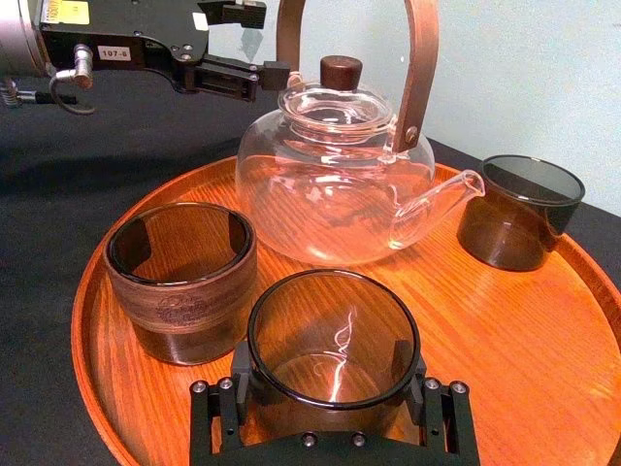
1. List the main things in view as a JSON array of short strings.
["teapot", "cup with a wooden band", "cup held in the gripper", "cup near the spout", "tray", "robot gripper at the bottom", "robot arm at the upper left"]
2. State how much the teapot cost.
Can't tell from the photo.
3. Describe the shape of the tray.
The tray is round with a raised rim.
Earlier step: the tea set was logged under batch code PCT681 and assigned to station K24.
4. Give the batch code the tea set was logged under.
The tea set was logged under batch code PCT681.
5. How much more depth does the tray @ (543, 320) have than the surface at (224, 325)? (in millimetres)
47 mm
